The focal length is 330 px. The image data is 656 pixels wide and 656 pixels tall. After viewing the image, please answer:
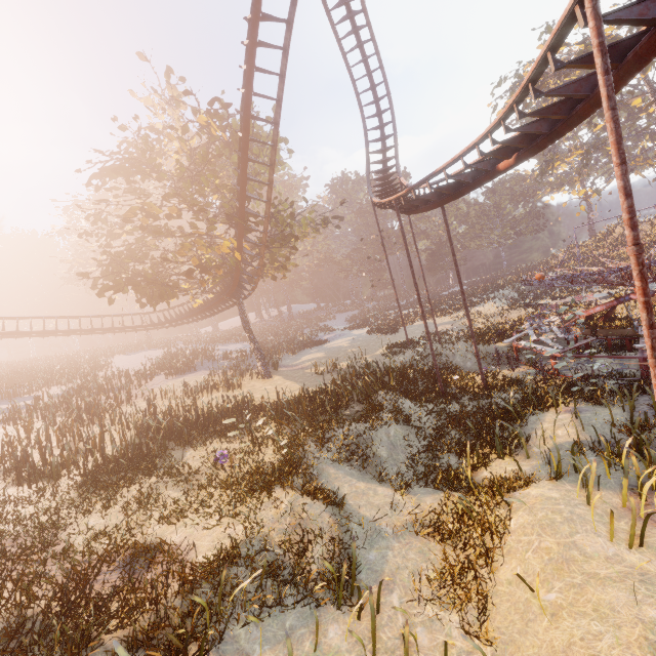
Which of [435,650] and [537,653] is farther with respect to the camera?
[435,650]

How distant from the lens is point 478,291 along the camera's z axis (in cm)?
4250

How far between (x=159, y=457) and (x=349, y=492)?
26.6 feet

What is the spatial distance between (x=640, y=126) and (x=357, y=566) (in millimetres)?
74600

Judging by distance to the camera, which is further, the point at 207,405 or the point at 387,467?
the point at 207,405

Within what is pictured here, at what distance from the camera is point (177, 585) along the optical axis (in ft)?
22.5

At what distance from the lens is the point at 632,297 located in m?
16.6

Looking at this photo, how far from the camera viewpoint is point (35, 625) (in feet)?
20.3

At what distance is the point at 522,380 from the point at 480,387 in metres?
1.91

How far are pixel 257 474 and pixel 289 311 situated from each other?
6986cm

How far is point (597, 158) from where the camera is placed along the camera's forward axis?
5659 cm

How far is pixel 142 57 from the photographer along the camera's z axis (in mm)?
20844

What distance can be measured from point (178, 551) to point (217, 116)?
2151 cm

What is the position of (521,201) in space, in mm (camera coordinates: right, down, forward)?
(37369, -24483, 63438)

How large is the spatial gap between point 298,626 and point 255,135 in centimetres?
2316

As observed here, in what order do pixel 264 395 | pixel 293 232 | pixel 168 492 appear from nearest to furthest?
pixel 168 492 < pixel 264 395 < pixel 293 232

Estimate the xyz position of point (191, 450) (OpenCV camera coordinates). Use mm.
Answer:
(-5834, 5222, 13984)

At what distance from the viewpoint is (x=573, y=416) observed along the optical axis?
1131 centimetres

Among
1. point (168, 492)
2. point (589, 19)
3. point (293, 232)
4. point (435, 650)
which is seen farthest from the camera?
point (293, 232)

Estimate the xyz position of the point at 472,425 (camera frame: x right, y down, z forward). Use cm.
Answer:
(529, 359, 1204)

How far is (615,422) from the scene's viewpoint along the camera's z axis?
34.0 ft

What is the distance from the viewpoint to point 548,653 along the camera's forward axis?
5031mm

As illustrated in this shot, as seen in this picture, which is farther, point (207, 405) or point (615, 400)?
point (207, 405)
